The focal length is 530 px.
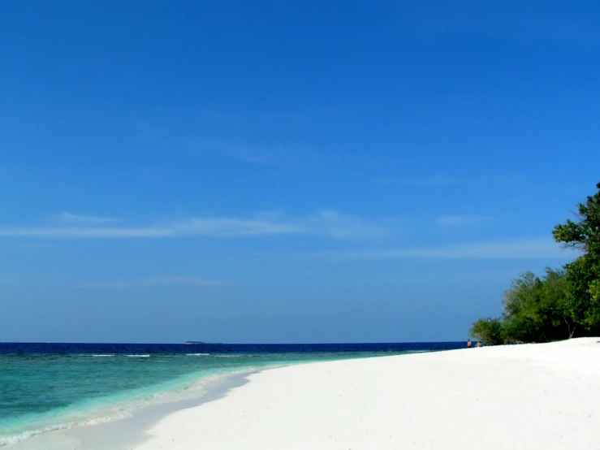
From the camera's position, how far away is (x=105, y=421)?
14094 millimetres

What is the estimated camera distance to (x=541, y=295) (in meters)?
44.5

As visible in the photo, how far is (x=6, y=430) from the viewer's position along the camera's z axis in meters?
13.8

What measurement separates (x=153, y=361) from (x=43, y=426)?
126 feet

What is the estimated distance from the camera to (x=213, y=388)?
21.8 metres

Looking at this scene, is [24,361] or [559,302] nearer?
[559,302]

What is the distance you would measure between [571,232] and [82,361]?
43007 mm

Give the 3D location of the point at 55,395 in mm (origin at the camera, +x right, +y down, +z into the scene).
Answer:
(-9811, 6861, 21172)

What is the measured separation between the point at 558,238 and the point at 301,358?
33946mm

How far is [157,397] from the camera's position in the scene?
19156 mm

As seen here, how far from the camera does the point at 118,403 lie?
18.1 metres

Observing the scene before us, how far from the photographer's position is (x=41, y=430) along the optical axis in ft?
43.9

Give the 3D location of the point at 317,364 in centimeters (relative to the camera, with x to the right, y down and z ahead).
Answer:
(104, 810, 3069)

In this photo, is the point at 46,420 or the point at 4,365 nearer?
the point at 46,420

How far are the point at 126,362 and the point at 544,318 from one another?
36793 millimetres

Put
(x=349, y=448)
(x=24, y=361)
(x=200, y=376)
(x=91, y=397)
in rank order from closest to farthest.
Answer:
(x=349, y=448) < (x=91, y=397) < (x=200, y=376) < (x=24, y=361)

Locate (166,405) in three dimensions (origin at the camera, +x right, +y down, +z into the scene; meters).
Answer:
(-4.25, 5.76, 16.83)

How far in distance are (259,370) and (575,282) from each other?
1970 centimetres

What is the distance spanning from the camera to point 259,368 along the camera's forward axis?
3588 cm

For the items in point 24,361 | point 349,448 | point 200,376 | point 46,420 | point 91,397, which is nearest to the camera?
point 349,448

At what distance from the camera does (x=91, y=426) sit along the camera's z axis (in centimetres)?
1346

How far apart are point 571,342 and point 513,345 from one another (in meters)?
3.43

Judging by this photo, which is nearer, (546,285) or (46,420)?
(46,420)
